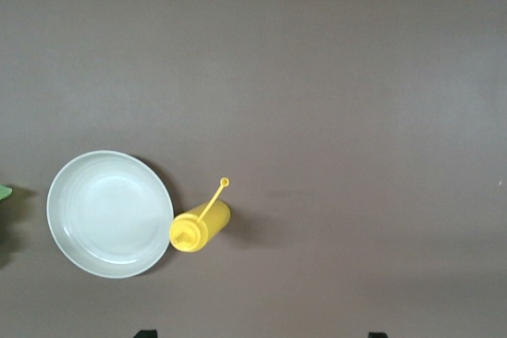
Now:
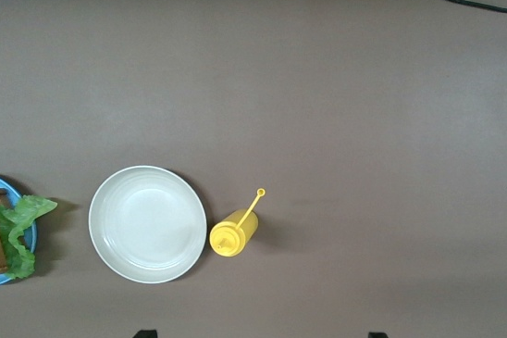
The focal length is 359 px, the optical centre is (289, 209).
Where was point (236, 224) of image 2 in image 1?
[197, 217]
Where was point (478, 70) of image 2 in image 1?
[472, 54]
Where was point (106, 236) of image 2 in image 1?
[67, 226]
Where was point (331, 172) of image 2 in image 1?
[309, 162]
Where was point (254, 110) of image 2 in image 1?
[227, 93]
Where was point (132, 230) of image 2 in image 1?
[95, 220]
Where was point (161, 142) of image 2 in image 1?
[126, 125]
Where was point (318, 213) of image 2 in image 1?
[295, 206]
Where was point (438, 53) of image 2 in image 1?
[429, 34]
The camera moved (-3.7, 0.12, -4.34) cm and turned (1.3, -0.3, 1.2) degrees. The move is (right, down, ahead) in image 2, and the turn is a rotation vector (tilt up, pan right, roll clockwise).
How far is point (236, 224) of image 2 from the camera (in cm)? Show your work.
In image 1: (197, 217)
Lens distortion: small
With the camera's turn undone = (197, 217) rotated by (-1.3, 0.3, -1.2) degrees = (199, 227)
Disparity in x = 199 - 236 = -37 px
Pixels from centre = 199 - 289 = -90 px
Depth = (focal length * move right - pixels from centre * move ahead) / disparity = (359 * (-3.7) - (-90) * (-4.34)) / (-37) = (-1328.3 - 390.6) / (-37) = -1718.9 / (-37) = 46.5 cm
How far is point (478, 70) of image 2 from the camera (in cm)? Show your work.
In image 1: (472, 54)
Lens distortion: small
With the camera's turn undone = (472, 54) rotated by (-1.3, 0.3, -1.2) degrees = (469, 59)
Disparity in y = 59 - 70 = -11 px
Pixels from centre = 59 - 209 = -150 px
Depth = (focal length * move down - pixels from centre * move ahead) / disparity = (359 * 0.12 - (-150) * (-4.34)) / (-11) = (43.08 - 651) / (-11) = -607.92 / (-11) = 55.3 cm
